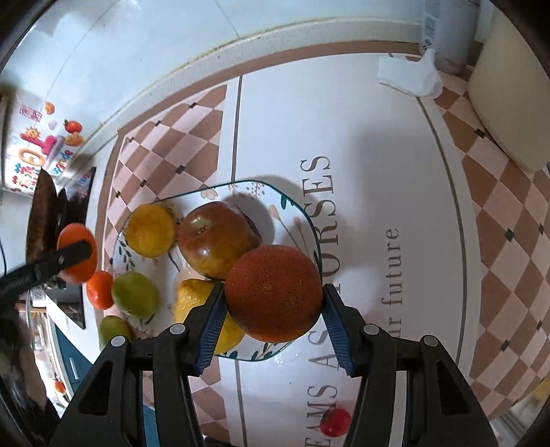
The 3D distance between the spot at <286, 377> and the spot at <360, 90> comes to 317mm.
Out of the spot at <114, 283> and the spot at <274, 74>, closest to the camera is the spot at <114, 283>.
From the lens, the spot at <360, 90> is about 191mm away.
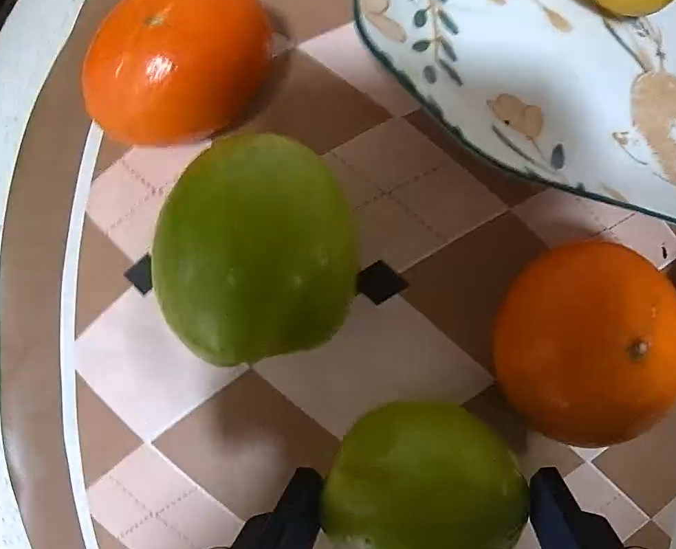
The 3D distance between the spot at <80, 380> and the spot at <456, 225> comes to 151mm.
Out of the spot at <379, 75> and the spot at <630, 330>, closest to the camera is the spot at <630, 330>.
From the lens, the spot at <230, 244> is about 87mm away.
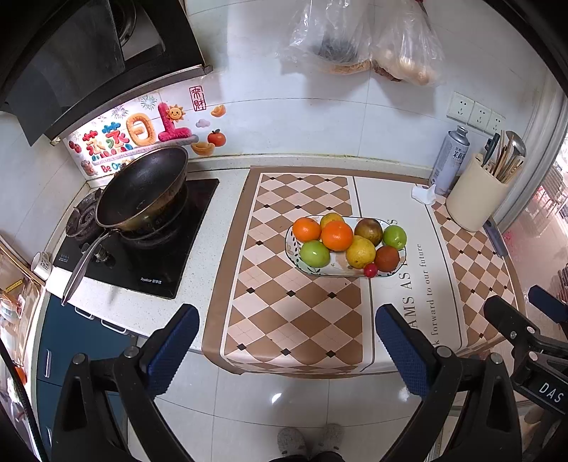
The 3D distance between the spot at <322, 221> and the spot at <119, 157> comes to 830mm.
Out of the spot at <119, 157> and the spot at <280, 251>, closest to the camera is the spot at <280, 251>.
From the lens, the spot at <232, 70> is about 424mm away.
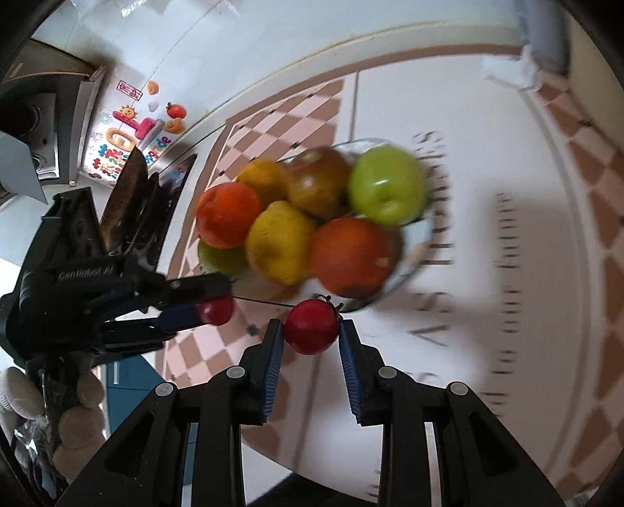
The 3D distance between the spot at <333, 133> and the spot at <123, 235> comes to 504mm.
Out of the spot at <225, 231> and the spot at <123, 235>, closest to the camera is the spot at <225, 231>.
From the lens, the spot at <448, 206> is about 170mm away.
